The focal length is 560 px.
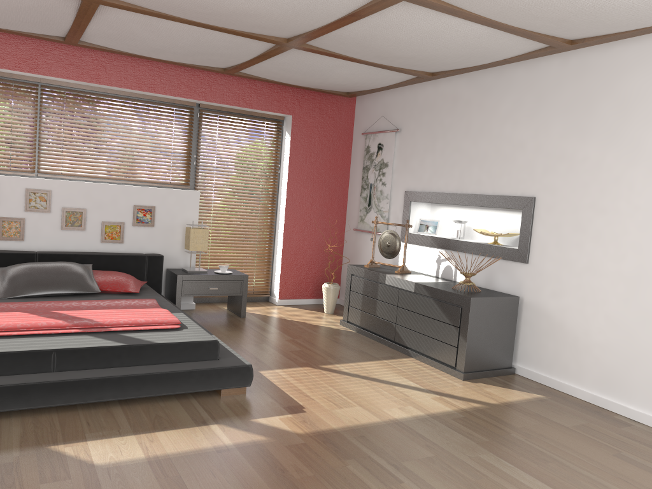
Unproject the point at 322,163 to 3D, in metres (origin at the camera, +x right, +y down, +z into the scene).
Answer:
(-0.04, -0.91, 6.41)

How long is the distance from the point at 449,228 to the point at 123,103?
3.37 metres

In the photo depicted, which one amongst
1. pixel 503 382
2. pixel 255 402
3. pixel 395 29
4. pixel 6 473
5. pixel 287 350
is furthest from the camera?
pixel 287 350

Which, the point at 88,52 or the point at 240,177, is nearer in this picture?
the point at 88,52

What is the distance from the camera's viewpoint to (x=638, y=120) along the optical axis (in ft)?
11.8

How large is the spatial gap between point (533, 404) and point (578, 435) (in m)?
0.48

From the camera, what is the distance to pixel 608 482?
8.80 ft

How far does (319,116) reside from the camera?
6326 millimetres

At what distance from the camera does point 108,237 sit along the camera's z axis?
17.3 ft

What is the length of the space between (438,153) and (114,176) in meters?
3.15

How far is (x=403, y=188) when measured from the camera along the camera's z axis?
5712 mm

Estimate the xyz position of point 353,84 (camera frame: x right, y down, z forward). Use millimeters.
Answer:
(257, -1522, 5368)

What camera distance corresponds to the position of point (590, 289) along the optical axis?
12.7 ft

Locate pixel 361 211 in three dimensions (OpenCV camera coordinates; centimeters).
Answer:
(40, -37, 634)

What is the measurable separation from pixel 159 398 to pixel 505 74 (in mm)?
3573

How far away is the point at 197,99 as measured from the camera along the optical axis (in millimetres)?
5634

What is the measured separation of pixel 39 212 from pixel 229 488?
142 inches

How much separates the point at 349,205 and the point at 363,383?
308cm

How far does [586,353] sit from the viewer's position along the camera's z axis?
3.88 meters

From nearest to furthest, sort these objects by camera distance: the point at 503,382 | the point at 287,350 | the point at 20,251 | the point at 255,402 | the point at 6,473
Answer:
the point at 6,473
the point at 255,402
the point at 503,382
the point at 287,350
the point at 20,251

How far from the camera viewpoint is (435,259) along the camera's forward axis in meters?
5.25

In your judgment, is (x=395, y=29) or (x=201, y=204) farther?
(x=201, y=204)

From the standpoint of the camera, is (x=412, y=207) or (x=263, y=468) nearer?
(x=263, y=468)
